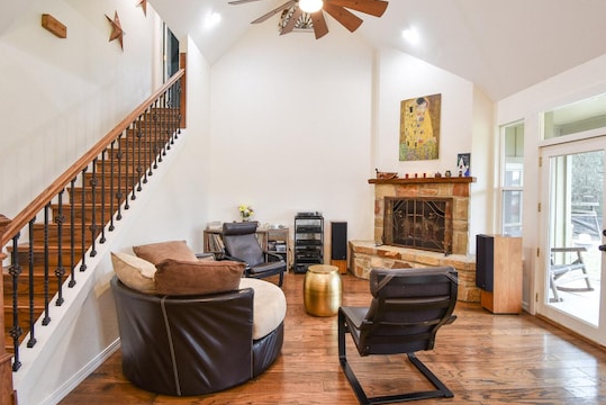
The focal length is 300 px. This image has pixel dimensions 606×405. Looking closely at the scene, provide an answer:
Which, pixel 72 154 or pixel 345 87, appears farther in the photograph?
pixel 345 87

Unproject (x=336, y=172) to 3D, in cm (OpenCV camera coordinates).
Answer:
(63, -57, 551)

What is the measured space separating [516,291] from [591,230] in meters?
1.06

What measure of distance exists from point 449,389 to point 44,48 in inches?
184

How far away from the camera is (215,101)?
539 cm

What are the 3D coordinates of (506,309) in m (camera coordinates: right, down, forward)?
(2.47, 1.29, 3.61)

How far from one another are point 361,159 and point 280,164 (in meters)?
1.52

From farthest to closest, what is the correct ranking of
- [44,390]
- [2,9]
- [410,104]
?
[410,104]
[2,9]
[44,390]

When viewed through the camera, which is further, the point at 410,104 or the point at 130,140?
the point at 410,104

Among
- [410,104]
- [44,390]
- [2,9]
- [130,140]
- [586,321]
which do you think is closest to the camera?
[44,390]

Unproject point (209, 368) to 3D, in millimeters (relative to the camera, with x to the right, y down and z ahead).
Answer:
(-646, 1143, 2062)

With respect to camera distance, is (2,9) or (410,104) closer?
(2,9)

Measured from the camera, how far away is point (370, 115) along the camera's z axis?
216 inches

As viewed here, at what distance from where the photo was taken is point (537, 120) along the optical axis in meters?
3.54

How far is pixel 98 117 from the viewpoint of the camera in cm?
377

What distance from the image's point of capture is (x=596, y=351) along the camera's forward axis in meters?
2.78

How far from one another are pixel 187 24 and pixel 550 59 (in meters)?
4.49

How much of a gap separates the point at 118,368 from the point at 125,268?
0.91 meters

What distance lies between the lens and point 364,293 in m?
4.27

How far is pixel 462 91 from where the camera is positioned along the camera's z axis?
4.50 m

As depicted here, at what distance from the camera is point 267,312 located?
2.35m

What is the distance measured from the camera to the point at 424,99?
487 centimetres

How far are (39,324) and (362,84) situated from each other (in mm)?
5431
